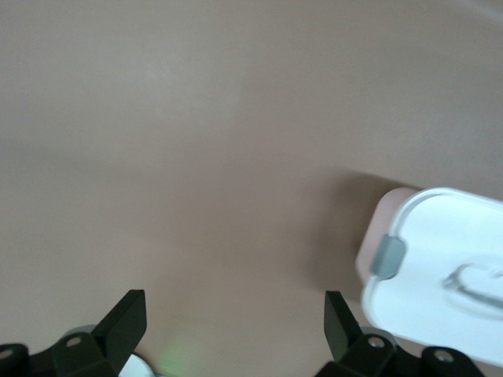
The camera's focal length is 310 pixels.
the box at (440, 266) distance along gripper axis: 27 cm
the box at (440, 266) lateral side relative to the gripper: right
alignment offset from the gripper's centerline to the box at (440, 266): right by 28 cm / down by 7 cm
